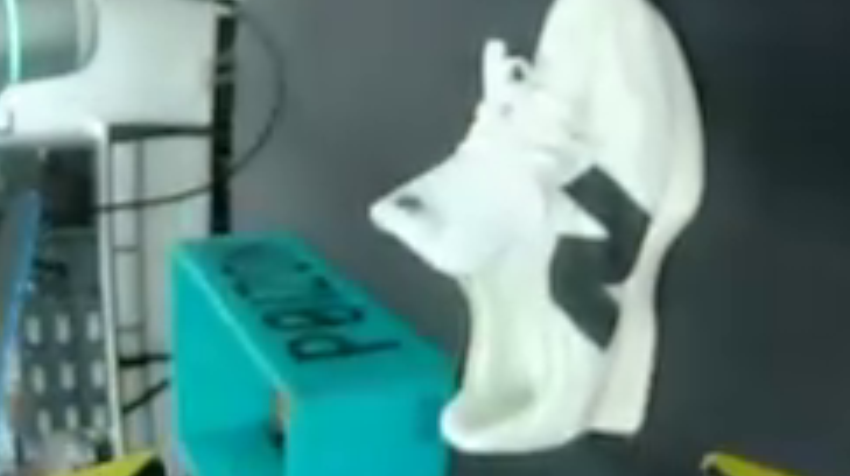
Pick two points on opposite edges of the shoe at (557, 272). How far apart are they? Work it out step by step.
True size ≈ 22.6 cm
Edge pixels: (514, 56), (588, 427)
Size in pixels = √((588 − 514)² + (427 − 56)²) = 378 px
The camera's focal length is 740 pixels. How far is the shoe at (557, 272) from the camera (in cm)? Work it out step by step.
Depth = focal length × true size ÷ size in pixels = 740 × 22.6 ÷ 378 = 44.2 cm
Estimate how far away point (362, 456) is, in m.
0.584
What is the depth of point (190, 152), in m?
3.260
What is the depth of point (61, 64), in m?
0.580
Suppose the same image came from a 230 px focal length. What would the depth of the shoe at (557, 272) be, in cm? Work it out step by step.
Depth = focal length × true size ÷ size in pixels = 230 × 22.6 ÷ 378 = 13.8 cm
